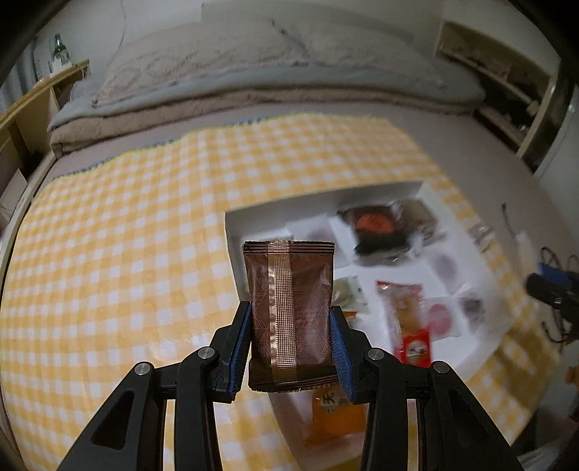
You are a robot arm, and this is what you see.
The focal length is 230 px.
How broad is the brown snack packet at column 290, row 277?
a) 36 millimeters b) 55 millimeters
a
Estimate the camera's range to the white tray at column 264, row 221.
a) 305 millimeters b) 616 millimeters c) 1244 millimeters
a
